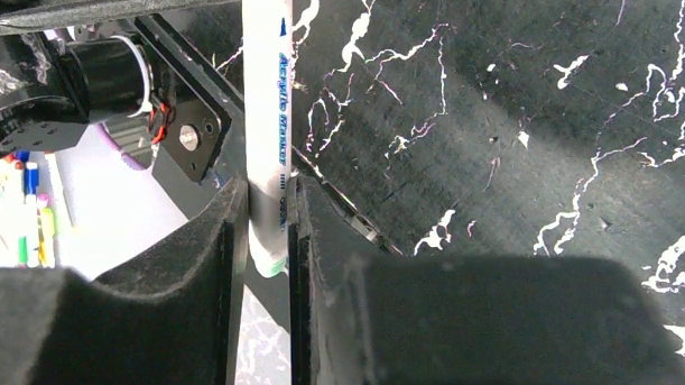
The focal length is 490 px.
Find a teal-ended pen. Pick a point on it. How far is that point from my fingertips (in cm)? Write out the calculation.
Where the fingertips would meet: at (269, 187), depth ≈ 14.9 cm
Teal-ended pen: at (267, 12), depth ≈ 11.7 cm
Ahead = object depth − fingertip depth = 11.7 − 14.9 = -3.2 cm
Right of the fingertips ≈ 0.1 cm
Down from the fingertips ≈ -4.6 cm
Straight-line distance = √(ahead² + right² + down²) = √((-3.2)² + 0.1² + (-4.6)²) = 5.6 cm
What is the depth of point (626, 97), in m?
0.19
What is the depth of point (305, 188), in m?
0.13
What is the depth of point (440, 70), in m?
0.23
